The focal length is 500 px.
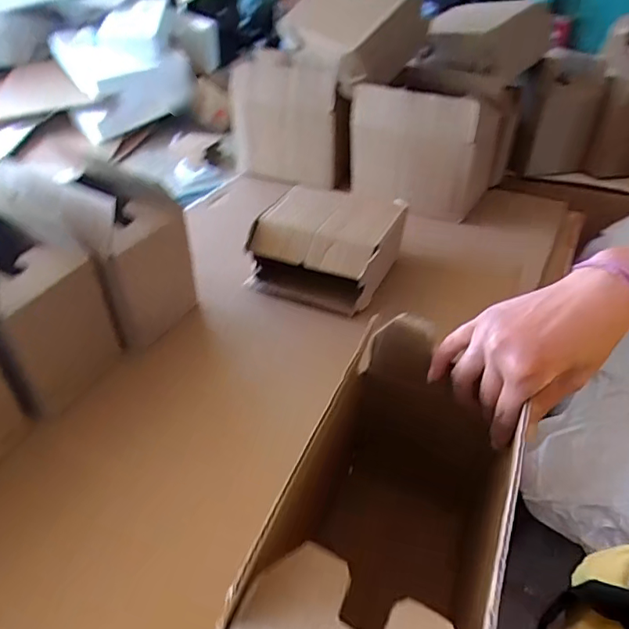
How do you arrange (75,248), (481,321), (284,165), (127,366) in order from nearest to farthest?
(481,321) < (75,248) < (127,366) < (284,165)

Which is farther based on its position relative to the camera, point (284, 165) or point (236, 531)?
point (284, 165)

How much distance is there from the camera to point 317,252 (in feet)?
2.424

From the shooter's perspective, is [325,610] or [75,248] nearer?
[325,610]

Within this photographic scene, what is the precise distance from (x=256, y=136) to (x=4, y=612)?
0.962m

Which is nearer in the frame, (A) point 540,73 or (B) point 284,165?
(A) point 540,73

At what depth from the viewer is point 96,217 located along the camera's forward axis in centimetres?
59.2

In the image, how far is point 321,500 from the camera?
49.2cm

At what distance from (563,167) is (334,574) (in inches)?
41.98

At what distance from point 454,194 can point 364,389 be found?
2.383 ft

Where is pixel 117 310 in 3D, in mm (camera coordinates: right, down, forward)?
(-253, -5, 648)

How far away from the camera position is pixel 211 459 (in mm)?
716

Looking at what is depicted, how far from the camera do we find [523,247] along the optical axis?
97.3 cm

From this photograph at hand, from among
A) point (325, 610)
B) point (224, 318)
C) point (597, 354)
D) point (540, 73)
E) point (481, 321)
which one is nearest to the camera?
point (325, 610)

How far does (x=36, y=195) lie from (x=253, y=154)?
2.215 feet

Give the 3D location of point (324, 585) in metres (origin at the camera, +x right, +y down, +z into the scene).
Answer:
(0.005, 0.147, 0.273)

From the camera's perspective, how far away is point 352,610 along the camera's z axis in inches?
18.66

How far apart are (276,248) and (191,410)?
26.5cm

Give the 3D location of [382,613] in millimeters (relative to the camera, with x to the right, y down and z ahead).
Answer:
(64, 279, 470)

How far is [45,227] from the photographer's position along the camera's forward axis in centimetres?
60.4

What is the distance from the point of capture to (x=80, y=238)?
0.600m

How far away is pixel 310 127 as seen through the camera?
3.409 feet

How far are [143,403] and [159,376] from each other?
41mm
